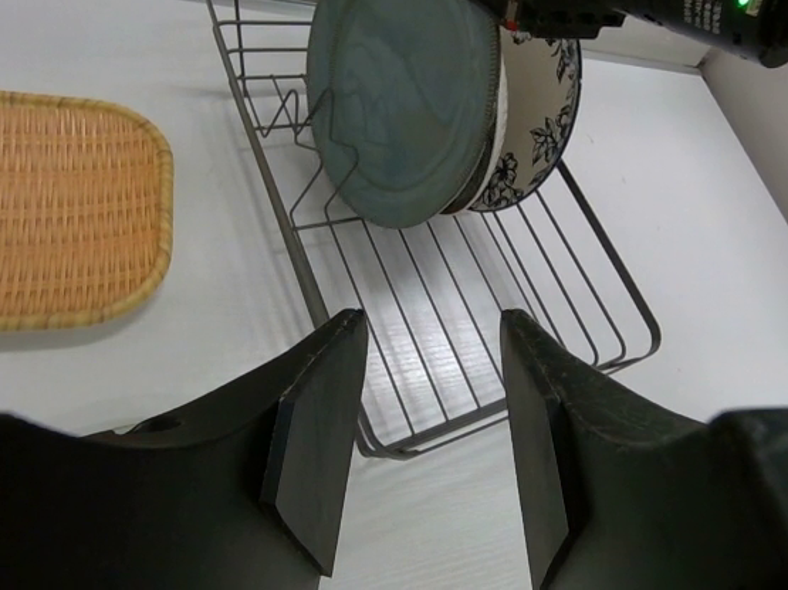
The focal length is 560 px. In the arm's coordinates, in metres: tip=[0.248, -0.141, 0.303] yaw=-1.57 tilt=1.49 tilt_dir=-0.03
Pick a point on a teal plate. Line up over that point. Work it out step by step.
Teal plate: pixel (402, 58)
Going straight down, the gripper lands at: (288, 504)
Offset right in the picture ~ 0.018 m
Offset up in the picture ~ 0.288 m
Picture right, in the arm's axes = (cos(yaw), sin(yaw)) = (cos(-1.57), sin(-1.57)) = (0.001, -1.000)
Picture up, in the arm's axes = (-sin(yaw), cos(yaw)) = (1.000, 0.001)
Move = offset right * picture right + offset up * picture up = 0.018 * (0.001, -1.000) + 0.288 * (1.000, 0.001) = (0.288, -0.018) m
Goal = tip + move = (0.248, -0.141) + (0.288, -0.018) = (0.536, -0.159) m
Length of the move = sqrt(0.288**2 + (-0.018)**2) = 0.289 m
Lined up to begin with (within 0.02 m)? 0.289 >= 0.02, so no
